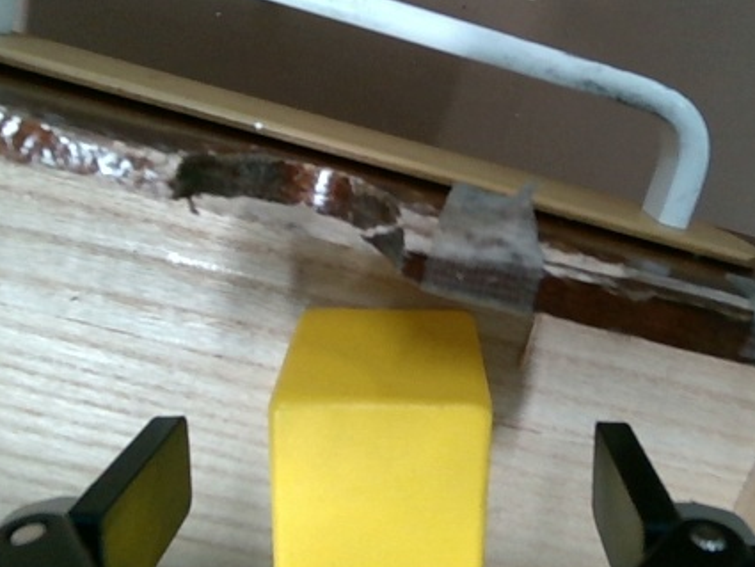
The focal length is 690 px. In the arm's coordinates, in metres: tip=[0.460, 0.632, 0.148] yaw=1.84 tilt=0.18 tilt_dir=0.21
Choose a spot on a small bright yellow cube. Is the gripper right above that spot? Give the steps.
Small bright yellow cube: at (381, 441)
Going straight down, the gripper lands at: (397, 437)
Offset right in the picture ≈ -0.003 m
Offset up in the picture ≈ 0.009 m
Picture right, in the arm's axes = (cos(yaw), sin(yaw)) = (cos(1.84), sin(1.84)) = (-0.266, 0.964)
Picture up, in the arm's axes = (-sin(yaw), cos(yaw)) = (-0.964, -0.266)
Move = offset right × picture right + offset up × picture up = -0.003 × (-0.266, 0.964) + 0.009 × (-0.964, -0.266) = (-0.008, -0.005) m
New position = tip + move = (0.460, 0.632) + (-0.008, -0.005) = (0.452, 0.627) m
Distance to move = √((-0.008)² + (-0.005)²) = 0.009 m
Lined up (within 0.02 m)? 0.009 < 0.02, so yes
